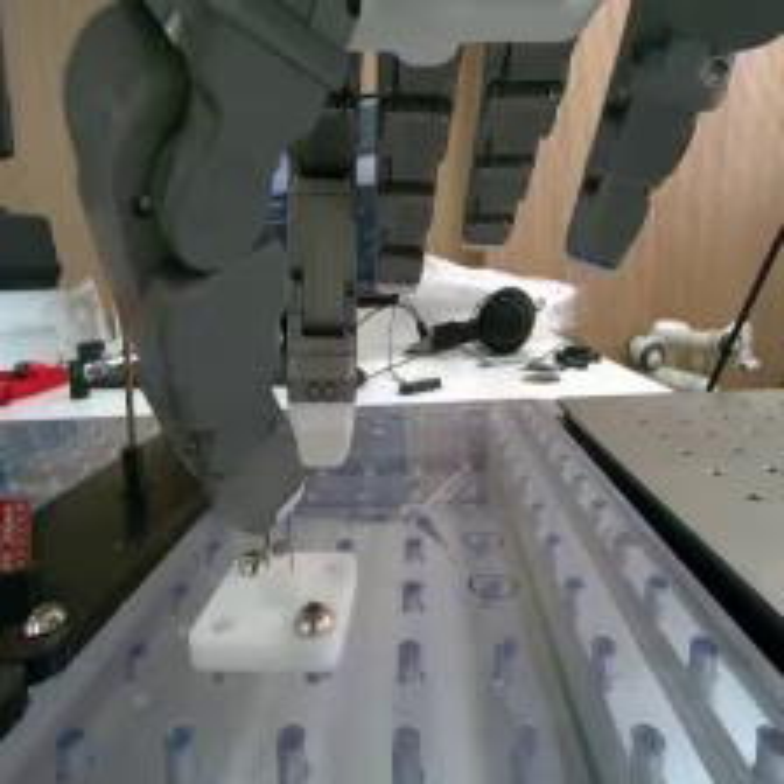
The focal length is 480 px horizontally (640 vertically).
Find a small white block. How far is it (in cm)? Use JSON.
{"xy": [250, 621], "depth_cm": 12.7}
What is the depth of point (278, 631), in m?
0.122
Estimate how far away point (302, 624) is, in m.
0.123
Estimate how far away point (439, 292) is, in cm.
102.9
